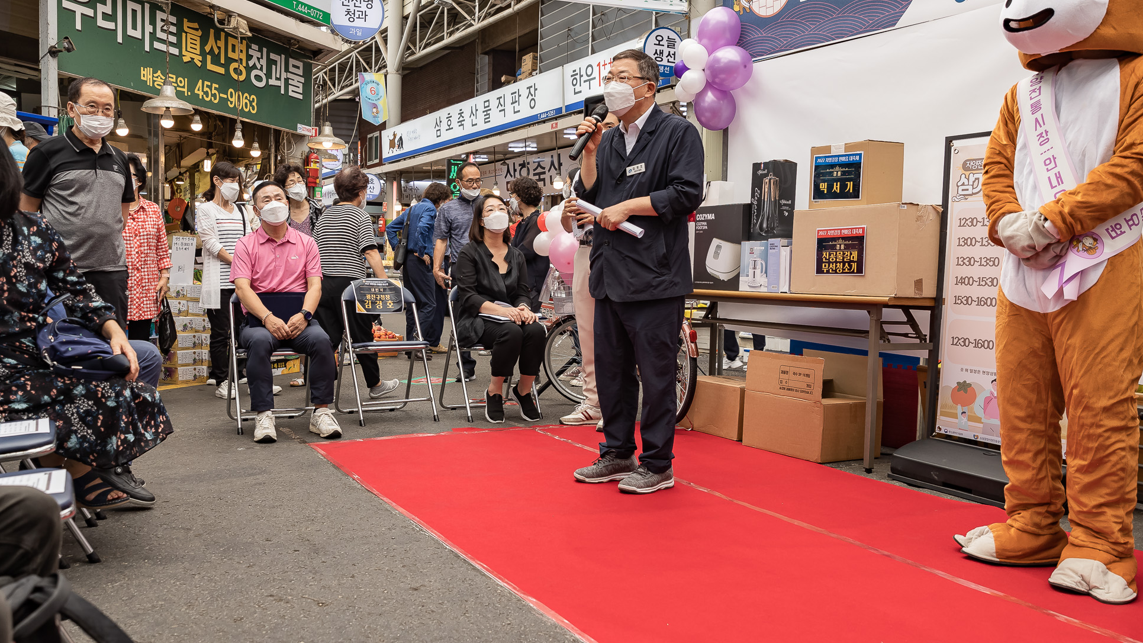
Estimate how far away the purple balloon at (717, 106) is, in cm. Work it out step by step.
Edge pixels: (707, 83), (707, 129)
Real size ≈ 32.2 cm
Size in the image = 129 - 83 = 46 px
Focal length ≈ 830 px
Distance from the camera = focal length · real size / size in the image = 830 · 32.2 / 46 = 581.0 cm
